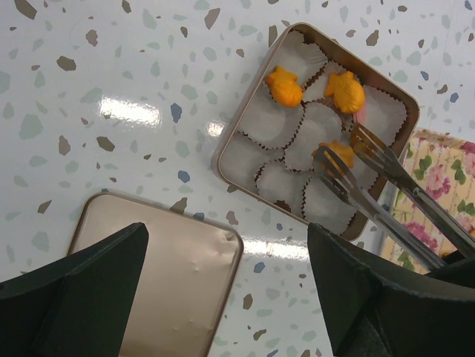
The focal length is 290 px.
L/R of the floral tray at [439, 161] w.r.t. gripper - Right
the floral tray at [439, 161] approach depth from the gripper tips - 0.205 m
